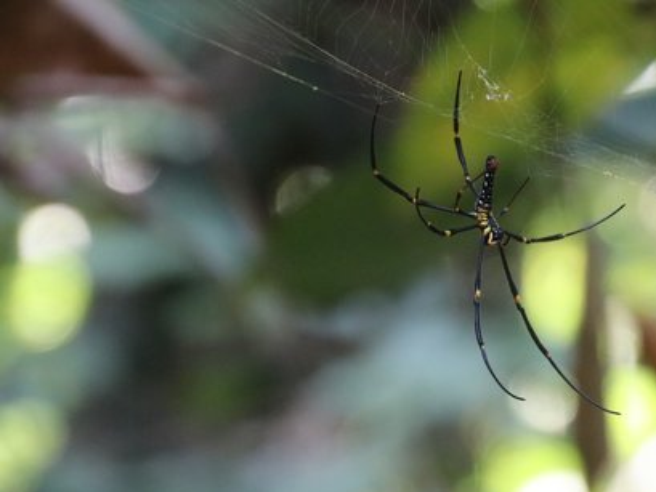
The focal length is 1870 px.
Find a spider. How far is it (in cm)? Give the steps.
Pixel: (486, 234)
Edge pixels: (377, 106), (615, 414)
Span in pixels = √((615 − 377)² + (414 − 106)²) = 389 px
Real span ≈ 14.5 cm
Distance = focal length × real span ÷ span in pixels = 1870 × 14.5 ÷ 389 = 69.7 cm
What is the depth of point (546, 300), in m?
0.906
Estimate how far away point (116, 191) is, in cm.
77.0
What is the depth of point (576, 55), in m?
0.614
